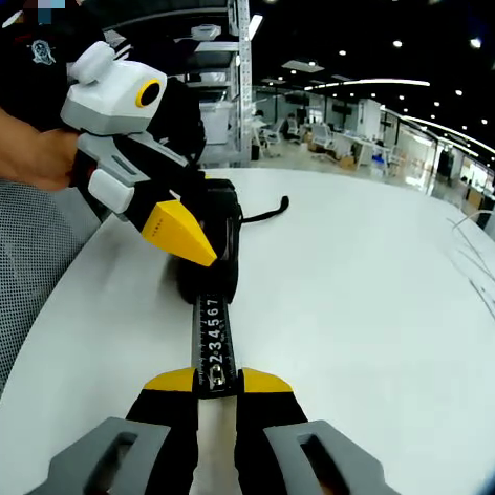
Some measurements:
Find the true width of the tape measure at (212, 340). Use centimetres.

About 2.5 centimetres.

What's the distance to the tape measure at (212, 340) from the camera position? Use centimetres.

About 14.2 centimetres.

